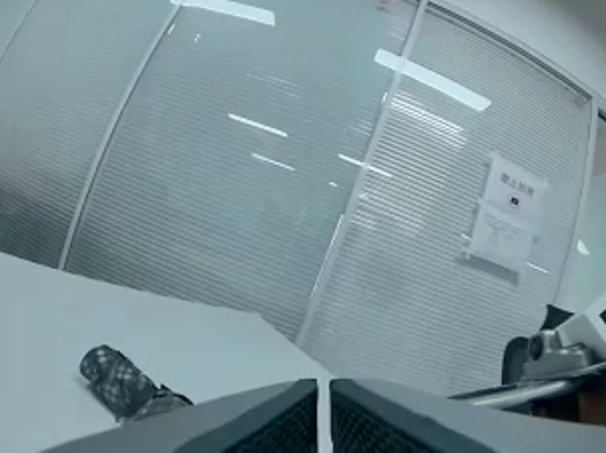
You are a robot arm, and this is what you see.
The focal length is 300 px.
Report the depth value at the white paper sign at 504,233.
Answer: About 117.4cm
